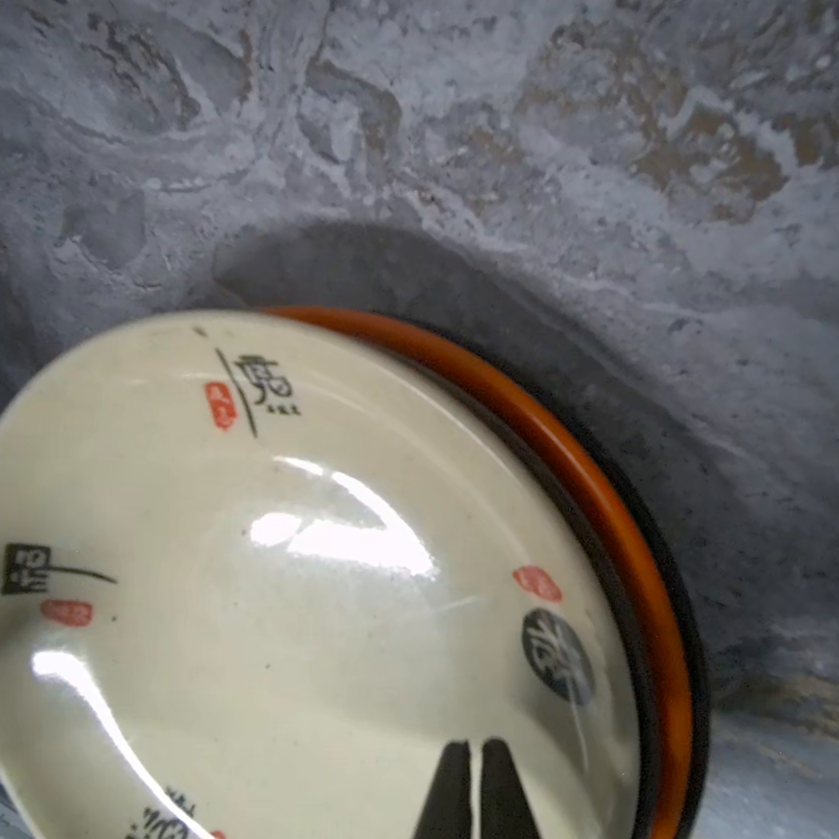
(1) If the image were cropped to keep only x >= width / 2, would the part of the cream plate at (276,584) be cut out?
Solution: Yes.
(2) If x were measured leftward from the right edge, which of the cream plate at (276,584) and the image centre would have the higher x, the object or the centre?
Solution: The object.
